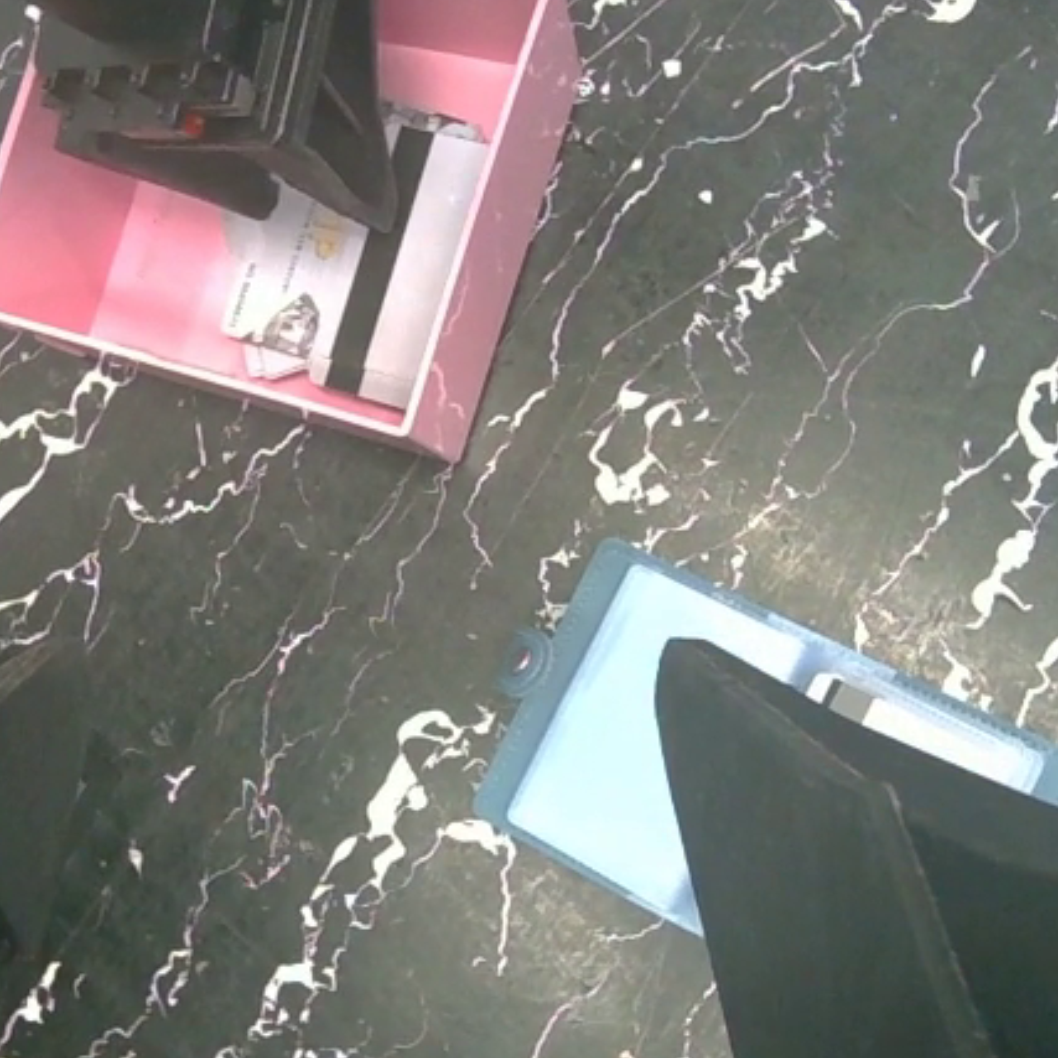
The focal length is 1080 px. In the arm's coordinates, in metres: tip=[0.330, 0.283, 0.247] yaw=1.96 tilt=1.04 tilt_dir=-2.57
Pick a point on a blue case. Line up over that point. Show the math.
Blue case: at (578, 781)
Where the gripper would land: (566, 665)
Offset right in the picture ≈ 0.003 m
Offset up in the picture ≈ -0.037 m
Picture right, in the arm's axes = (cos(yaw), sin(yaw)) = (cos(1.96), sin(1.96)) = (-0.379, 0.925)
Picture up, in the arm's axes = (-sin(yaw), cos(yaw)) = (-0.925, -0.379)
Move = offset right × picture right + offset up × picture up = 0.003 × (-0.379, 0.925) + (-0.037) × (-0.925, -0.379) = (0.033, 0.017) m
New position = tip + move = (0.330, 0.283) + (0.033, 0.017) = (0.363, 0.300) m
Distance to move = √(0.033² + 0.017²) = 0.037 m
Lined up to begin with (within 0.02 m)? 0.037 ≥ 0.02, so no
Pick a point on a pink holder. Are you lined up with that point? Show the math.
Pink holder: at (95, 268)
Where the gripper would land: (566, 665)
Offset right in the picture ≈ -0.177 m
Offset up in the picture ≈ 0.155 m
Picture right, in the arm's axes = (cos(yaw), sin(yaw)) = (cos(1.96), sin(1.96)) = (-0.379, 0.925)
Picture up, in the arm's axes = (-sin(yaw), cos(yaw)) = (-0.925, -0.379)
Move = offset right × picture right + offset up × picture up = -0.177 × (-0.379, 0.925) + 0.155 × (-0.925, -0.379) = (-0.076, -0.222) m
New position = tip + move = (0.330, 0.283) + (-0.076, -0.222) = (0.254, 0.061) m
Distance to move = √((-0.076)² + (-0.222)²) = 0.235 m
Lined up (within 0.02 m)? 0.235 ≥ 0.02, so no
